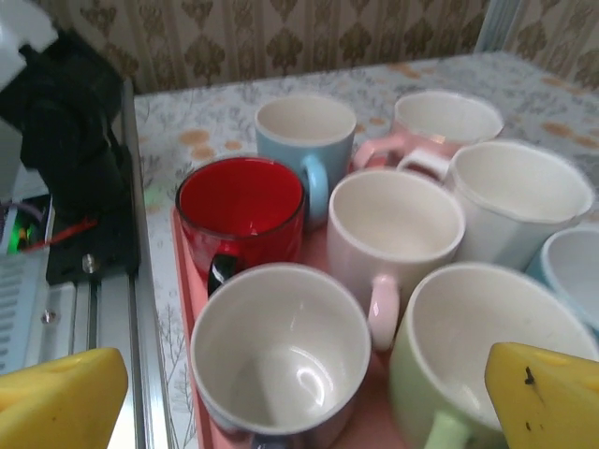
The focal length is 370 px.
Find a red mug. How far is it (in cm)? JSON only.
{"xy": [240, 205], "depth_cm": 29.8}
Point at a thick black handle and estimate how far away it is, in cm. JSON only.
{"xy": [223, 266], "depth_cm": 21.7}
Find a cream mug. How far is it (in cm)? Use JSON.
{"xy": [437, 122], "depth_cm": 32.0}
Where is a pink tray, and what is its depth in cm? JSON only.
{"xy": [371, 429], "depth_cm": 22.4}
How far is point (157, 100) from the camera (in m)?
0.54
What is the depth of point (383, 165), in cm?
28.7
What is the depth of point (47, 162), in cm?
28.6
